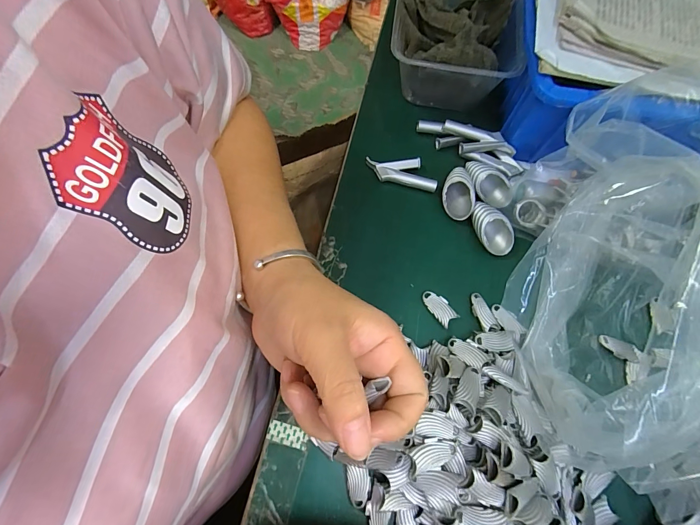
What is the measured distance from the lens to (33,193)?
0.123m

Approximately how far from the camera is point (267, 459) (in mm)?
227

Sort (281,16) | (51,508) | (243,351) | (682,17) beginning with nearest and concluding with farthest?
1. (51,508)
2. (243,351)
3. (682,17)
4. (281,16)

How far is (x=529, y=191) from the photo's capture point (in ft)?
0.928

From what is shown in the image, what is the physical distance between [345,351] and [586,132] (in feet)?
0.682

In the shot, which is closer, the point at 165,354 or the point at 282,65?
the point at 165,354

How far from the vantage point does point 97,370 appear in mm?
161

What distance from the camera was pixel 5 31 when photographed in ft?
0.341

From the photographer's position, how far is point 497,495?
0.199 metres

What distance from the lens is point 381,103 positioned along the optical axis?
0.325 meters

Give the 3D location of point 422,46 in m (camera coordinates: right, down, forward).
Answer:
(0.059, -0.176, 0.276)

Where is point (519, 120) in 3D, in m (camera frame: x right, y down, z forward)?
(0.142, -0.119, 0.285)

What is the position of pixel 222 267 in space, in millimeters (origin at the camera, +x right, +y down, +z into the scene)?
(-74, 3, 195)

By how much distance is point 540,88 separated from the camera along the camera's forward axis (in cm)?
23.5

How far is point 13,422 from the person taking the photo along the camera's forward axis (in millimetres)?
130

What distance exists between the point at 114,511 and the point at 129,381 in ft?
0.190

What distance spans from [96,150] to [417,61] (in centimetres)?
24.0

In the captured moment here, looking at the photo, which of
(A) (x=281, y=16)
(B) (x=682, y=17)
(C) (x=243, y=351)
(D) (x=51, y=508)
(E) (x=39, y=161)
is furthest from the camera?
(A) (x=281, y=16)

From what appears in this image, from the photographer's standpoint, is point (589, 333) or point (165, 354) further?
point (589, 333)

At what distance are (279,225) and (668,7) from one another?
0.314 meters

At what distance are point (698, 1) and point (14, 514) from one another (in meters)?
0.495

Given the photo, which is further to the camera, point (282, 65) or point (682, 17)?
point (282, 65)

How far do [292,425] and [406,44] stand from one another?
30.7cm
